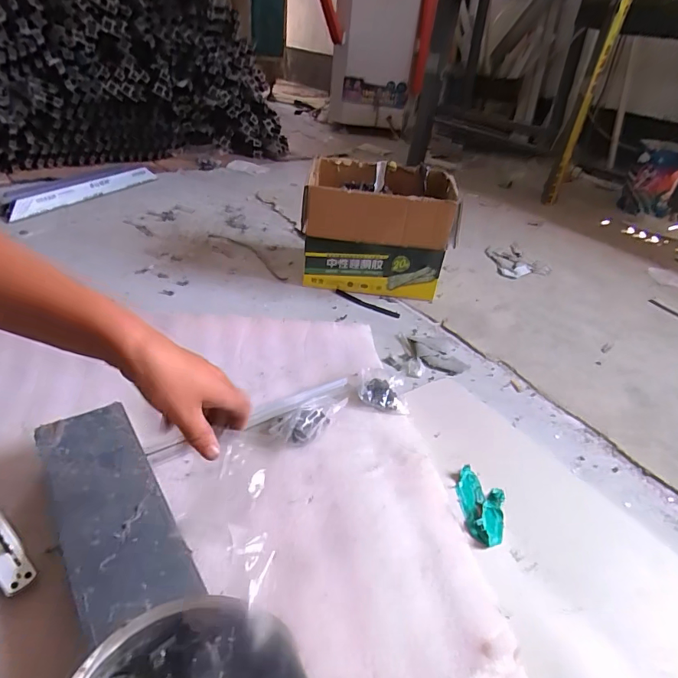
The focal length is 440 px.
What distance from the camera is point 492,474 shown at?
0.638 meters

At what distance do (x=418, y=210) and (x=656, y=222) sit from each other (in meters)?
1.308

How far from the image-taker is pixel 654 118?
2254mm

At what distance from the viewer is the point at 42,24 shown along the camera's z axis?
52.06 inches

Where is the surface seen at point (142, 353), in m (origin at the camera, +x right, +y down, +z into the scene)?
(-0.152, 0.012, 0.340)

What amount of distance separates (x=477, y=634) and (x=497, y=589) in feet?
0.205

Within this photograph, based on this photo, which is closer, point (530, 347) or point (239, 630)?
point (239, 630)

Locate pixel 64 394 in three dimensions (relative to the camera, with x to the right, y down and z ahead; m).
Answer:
(-0.405, 0.082, 0.650)

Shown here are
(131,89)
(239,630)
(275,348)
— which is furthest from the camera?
(131,89)

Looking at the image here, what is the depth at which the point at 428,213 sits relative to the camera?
35.36 inches

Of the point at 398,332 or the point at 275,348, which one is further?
the point at 398,332

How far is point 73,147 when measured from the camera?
62.49 inches

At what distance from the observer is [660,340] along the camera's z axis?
1010mm

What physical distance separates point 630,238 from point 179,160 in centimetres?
175.2

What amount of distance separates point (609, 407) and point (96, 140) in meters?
1.721

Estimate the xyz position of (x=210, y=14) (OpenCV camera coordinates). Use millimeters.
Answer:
(-447, -1134, 1537)

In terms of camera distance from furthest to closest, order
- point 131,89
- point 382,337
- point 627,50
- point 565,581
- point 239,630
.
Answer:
point 627,50 > point 131,89 > point 382,337 > point 565,581 > point 239,630

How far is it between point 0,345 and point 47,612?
1.491 ft

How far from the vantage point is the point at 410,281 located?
40.01 inches

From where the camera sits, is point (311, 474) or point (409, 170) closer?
point (311, 474)

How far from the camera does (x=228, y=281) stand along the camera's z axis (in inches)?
40.34

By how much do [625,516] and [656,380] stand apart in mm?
387

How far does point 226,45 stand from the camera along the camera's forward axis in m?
1.632
